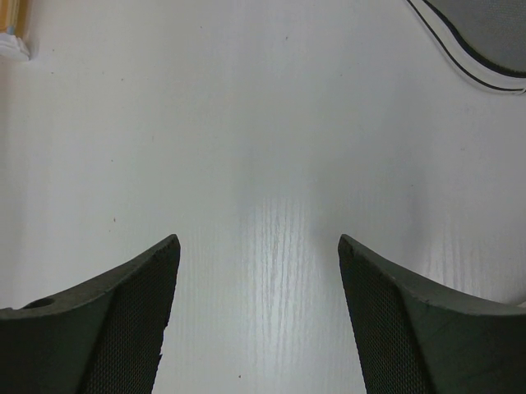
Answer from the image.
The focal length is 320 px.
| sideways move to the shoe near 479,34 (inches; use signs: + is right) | 5 |
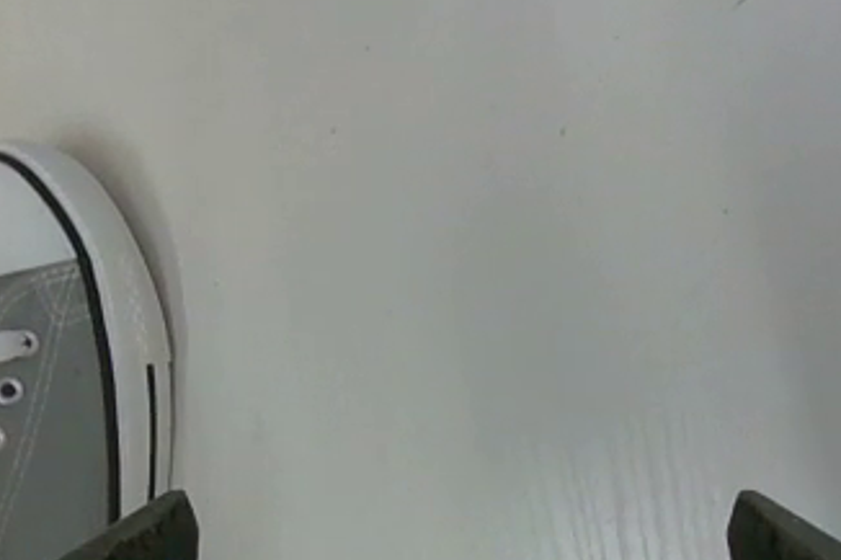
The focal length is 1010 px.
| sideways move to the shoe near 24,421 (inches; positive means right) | -6 |
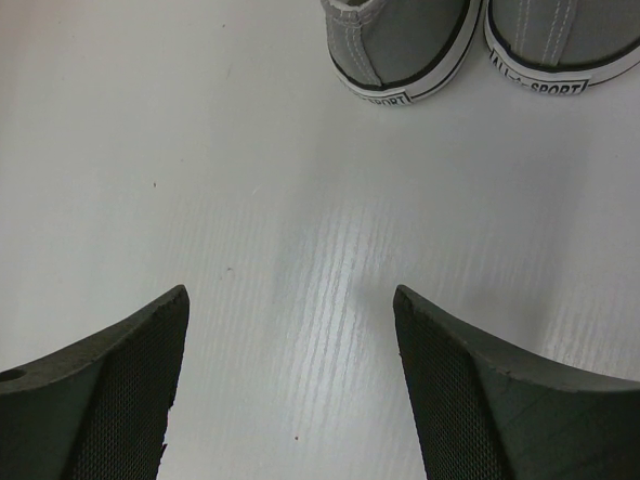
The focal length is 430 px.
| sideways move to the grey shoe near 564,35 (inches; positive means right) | 4 |
